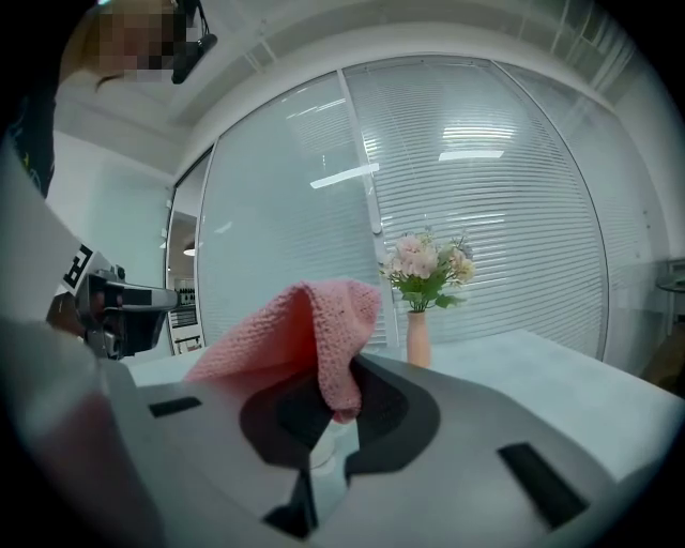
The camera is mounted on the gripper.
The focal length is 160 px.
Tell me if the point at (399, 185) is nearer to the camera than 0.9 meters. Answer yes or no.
yes
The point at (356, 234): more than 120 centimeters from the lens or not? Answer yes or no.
no
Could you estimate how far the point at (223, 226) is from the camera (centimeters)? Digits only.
75.6
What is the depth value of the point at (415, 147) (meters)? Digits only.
0.484
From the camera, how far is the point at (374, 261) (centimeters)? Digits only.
51.4
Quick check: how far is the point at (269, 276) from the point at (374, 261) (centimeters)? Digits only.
43.7
